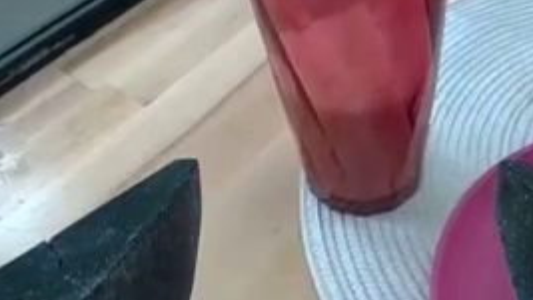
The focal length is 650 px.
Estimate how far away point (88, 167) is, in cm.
37.4
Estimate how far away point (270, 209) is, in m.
0.334
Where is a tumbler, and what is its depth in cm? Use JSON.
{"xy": [346, 19], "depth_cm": 23.2}
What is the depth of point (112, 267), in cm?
6.8
